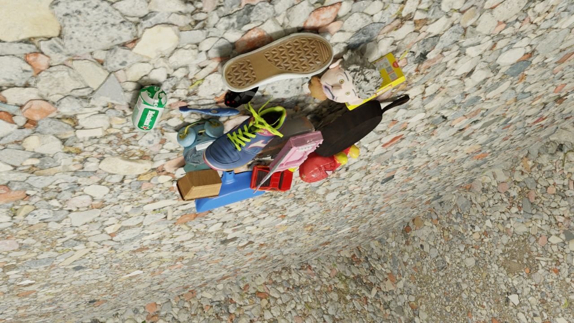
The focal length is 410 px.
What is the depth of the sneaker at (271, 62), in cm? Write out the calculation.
Edges: (222, 73), (332, 48)
Physical size across the line of sight ≈ 22.6 cm
Size in the image = √((332 - 222)² + (73 - 48)²) = 113 px
Depth = focal length × physical size / size in the image = 410 × 22.6 / 113 = 82.0 cm
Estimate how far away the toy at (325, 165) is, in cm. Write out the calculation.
Edges: (298, 172), (359, 152)
Physical size across the line of sight ≈ 20.1 cm
Size in the image = √((359 - 298)² + (172 - 152)²) = 64 px
Depth = focal length × physical size / size in the image = 410 × 20.1 / 64 = 128.8 cm
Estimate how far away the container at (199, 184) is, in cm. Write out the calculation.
Edges: (177, 187), (221, 181)
Physical size across the line of sight ≈ 12.0 cm
Size in the image = √((221 - 177)² + (187 - 181)²) = 44 px
Depth = focal length × physical size / size in the image = 410 × 12.0 / 44 = 111.8 cm
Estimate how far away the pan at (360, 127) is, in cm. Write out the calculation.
Edges: (315, 152), (407, 94)
Physical size across the line of sight ≈ 30.8 cm
Size in the image = √((407 - 315)² + (152 - 94)²) = 109 px
Depth = focal length × physical size / size in the image = 410 × 30.8 / 109 = 115.9 cm
